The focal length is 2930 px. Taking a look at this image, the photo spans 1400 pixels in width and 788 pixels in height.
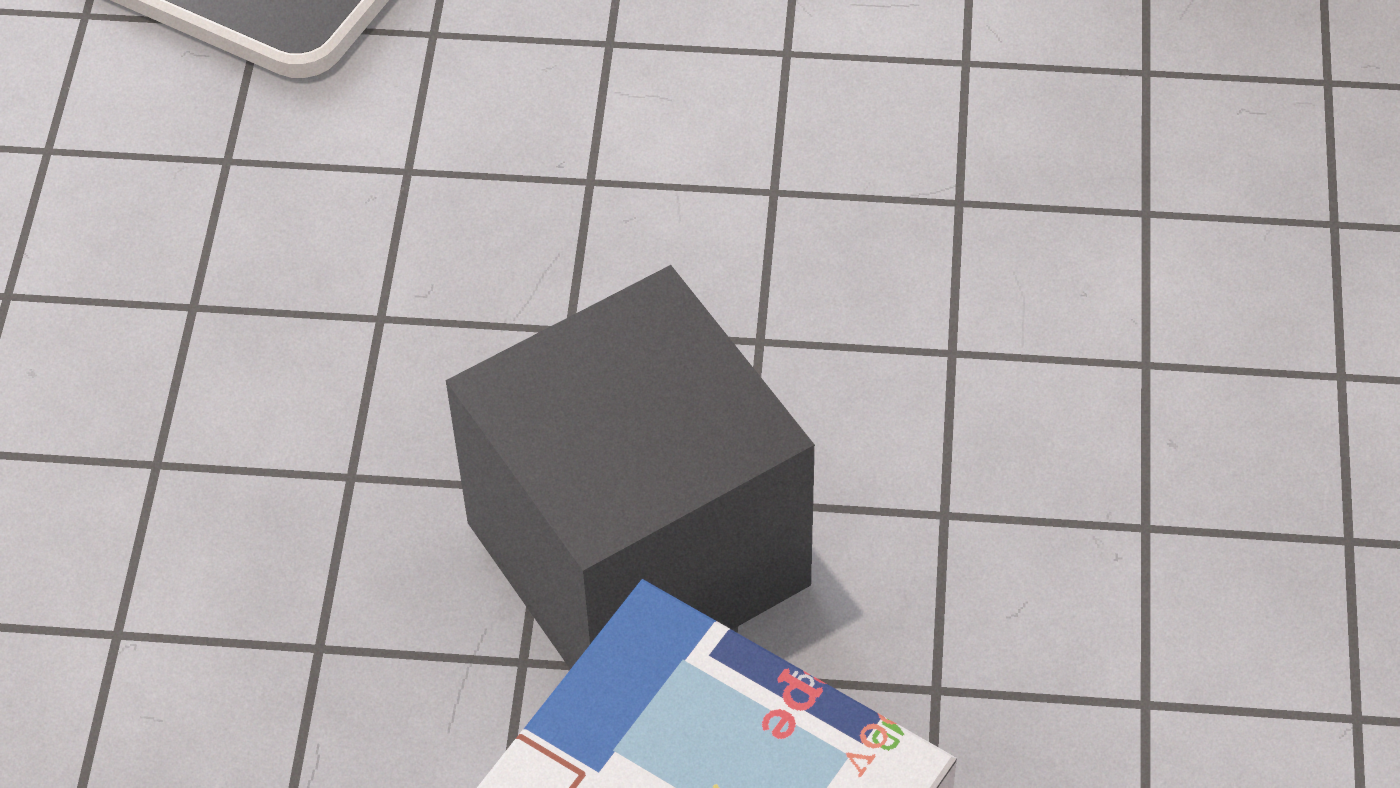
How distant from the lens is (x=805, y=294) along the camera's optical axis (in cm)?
66.3

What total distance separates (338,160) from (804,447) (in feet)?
0.55

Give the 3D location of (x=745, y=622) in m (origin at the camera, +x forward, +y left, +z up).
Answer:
(0.615, -0.010, -0.048)

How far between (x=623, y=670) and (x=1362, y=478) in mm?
190

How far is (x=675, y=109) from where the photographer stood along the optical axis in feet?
2.28

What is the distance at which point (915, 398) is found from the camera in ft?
2.12

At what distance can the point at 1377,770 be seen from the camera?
23.31 inches

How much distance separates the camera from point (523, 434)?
578 mm

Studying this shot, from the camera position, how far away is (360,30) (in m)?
0.71

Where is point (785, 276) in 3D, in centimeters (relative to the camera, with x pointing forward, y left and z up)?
(66.6, -1.9, 2.7)

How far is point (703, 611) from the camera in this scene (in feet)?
1.97

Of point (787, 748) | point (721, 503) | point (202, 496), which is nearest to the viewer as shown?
point (787, 748)

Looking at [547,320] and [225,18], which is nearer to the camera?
[547,320]

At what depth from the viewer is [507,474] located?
0.58 meters

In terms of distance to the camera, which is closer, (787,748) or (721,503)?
(787,748)

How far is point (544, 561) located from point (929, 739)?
8.7 cm

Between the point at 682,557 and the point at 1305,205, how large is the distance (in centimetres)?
18.9
